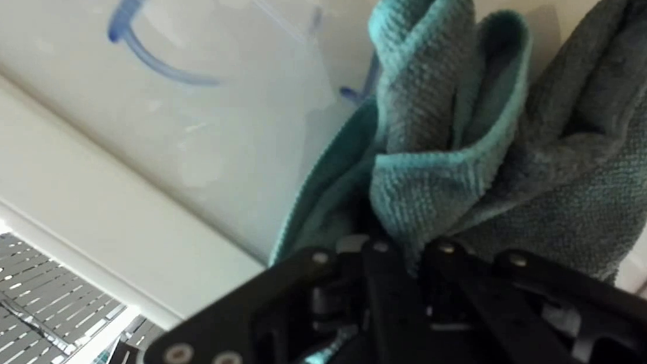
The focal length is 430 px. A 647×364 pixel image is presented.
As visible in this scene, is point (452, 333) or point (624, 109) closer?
point (452, 333)

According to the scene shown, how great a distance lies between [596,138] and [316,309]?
0.336 ft

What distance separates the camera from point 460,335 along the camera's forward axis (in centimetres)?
9.4

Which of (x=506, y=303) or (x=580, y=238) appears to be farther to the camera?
(x=580, y=238)

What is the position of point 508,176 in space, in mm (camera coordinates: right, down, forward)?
(58, -2, 138)

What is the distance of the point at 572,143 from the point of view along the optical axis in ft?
0.450

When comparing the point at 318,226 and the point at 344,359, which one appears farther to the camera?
the point at 318,226

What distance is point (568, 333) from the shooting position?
109mm

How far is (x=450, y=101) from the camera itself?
0.416 ft

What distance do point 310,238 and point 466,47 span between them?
7.8 centimetres

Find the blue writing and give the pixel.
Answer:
(141,54)

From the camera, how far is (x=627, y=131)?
0.141 meters

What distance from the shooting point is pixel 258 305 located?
97 millimetres

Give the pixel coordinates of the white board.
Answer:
(255,152)

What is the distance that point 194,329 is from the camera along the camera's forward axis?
8.9 centimetres

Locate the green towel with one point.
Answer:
(500, 175)

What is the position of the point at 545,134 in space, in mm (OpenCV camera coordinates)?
(71, -15, 139)

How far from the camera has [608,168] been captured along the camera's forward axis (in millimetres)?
144

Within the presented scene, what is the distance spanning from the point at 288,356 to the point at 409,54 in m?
0.086

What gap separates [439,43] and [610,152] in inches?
2.70
